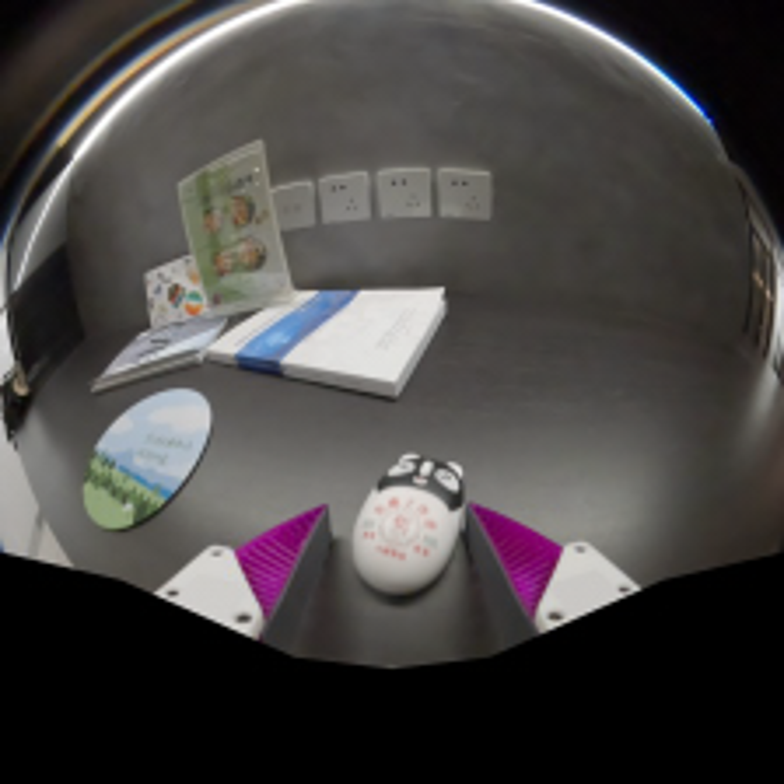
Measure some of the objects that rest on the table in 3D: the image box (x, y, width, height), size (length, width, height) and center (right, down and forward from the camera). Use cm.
- white panda computer mouse: [354, 455, 112, 140]; [9.4, 5.7, 3.8]; [1.3, 8.1, 17.5] cm

